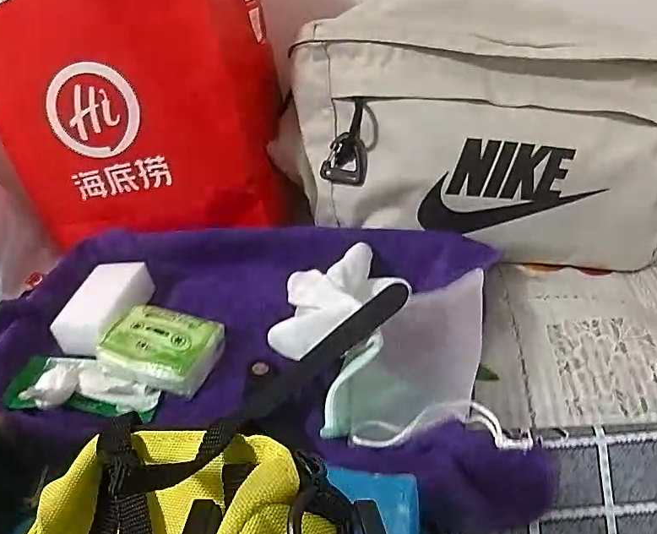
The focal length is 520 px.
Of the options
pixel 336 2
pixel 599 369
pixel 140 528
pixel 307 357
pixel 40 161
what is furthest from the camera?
pixel 336 2

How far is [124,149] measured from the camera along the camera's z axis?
0.386 meters

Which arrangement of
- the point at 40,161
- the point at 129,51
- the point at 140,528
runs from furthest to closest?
1. the point at 40,161
2. the point at 129,51
3. the point at 140,528

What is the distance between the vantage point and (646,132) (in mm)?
330

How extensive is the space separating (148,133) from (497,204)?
26.1cm

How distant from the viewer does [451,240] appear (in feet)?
1.192

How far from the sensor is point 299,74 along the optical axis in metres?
0.384

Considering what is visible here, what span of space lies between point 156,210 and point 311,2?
240mm

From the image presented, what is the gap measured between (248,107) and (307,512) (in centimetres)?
33.4

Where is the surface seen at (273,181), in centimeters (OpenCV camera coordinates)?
(-4.4, -7.1, 42.5)

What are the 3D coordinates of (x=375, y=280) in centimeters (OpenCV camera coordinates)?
(3.2, 0.9, 35.5)

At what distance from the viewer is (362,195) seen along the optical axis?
37.9cm

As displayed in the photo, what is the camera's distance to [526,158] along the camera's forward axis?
1.126ft

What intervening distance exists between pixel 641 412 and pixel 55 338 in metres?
0.413

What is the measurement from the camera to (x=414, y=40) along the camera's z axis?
1.129 ft

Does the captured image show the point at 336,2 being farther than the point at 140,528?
Yes

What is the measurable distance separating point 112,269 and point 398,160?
239mm

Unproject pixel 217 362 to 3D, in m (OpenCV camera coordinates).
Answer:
(-0.073, 0.062, 0.334)

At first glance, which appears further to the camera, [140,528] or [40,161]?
[40,161]

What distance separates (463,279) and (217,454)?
0.714 feet

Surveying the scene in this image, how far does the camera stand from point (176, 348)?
0.317m

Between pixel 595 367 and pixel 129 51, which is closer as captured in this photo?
pixel 595 367

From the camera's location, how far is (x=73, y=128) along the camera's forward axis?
377mm
